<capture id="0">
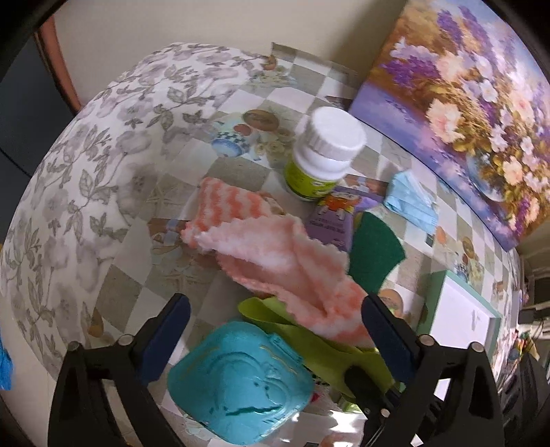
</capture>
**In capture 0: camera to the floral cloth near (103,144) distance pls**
Maybe 21.8 cm.

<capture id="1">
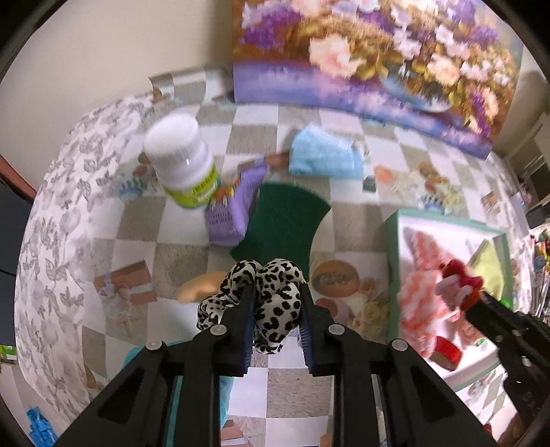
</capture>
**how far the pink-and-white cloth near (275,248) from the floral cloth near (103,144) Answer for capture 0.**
~30.4 cm

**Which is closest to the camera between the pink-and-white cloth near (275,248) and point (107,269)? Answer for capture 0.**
The pink-and-white cloth near (275,248) sits closer.

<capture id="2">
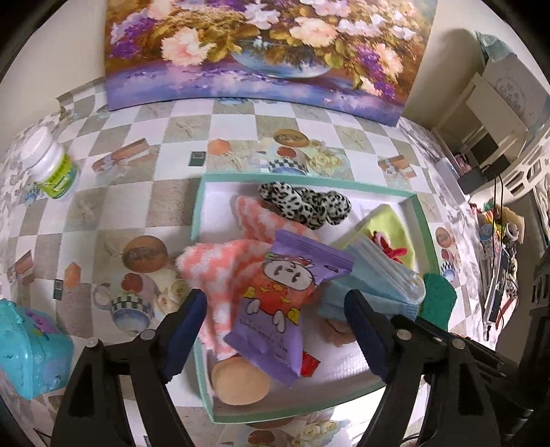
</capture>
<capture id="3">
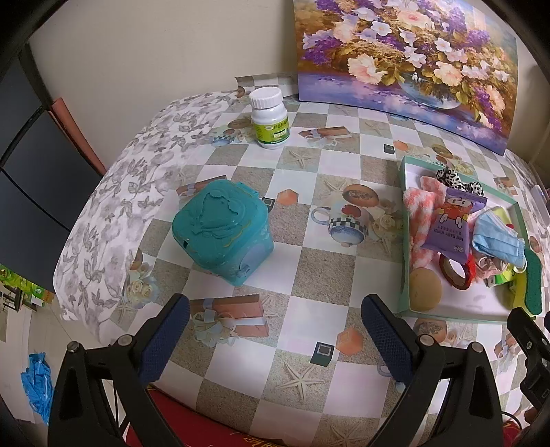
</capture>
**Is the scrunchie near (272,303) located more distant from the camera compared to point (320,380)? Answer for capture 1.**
no

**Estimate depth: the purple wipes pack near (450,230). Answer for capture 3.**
It's 16.5 cm away.

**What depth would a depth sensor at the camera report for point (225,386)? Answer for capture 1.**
That's 13.2 cm.

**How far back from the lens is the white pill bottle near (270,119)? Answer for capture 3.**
28.5 cm, roughly.

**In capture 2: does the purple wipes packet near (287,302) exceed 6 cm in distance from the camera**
yes

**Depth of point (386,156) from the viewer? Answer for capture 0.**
It's about 28.5 cm away.

